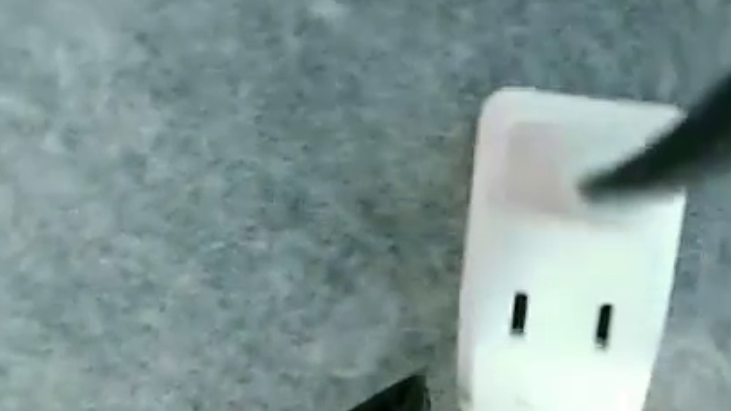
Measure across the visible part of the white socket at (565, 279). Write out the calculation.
Real size ≈ 3.1 cm
Edge pixels: (463, 268), (671, 292)
Size in the image = √((671 − 463)² + (292 − 268)²) = 209 px
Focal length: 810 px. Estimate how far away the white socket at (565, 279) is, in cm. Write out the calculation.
Distance from the camera = focal length × real size / size in the image = 810 × 3.1 / 209 = 12.0 cm
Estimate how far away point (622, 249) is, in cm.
11.6
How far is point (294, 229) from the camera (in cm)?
16.0
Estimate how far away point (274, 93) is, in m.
0.16
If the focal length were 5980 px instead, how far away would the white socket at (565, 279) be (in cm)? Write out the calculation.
Distance from the camera = focal length × real size / size in the image = 5980 × 3.1 / 209 = 88.7 cm
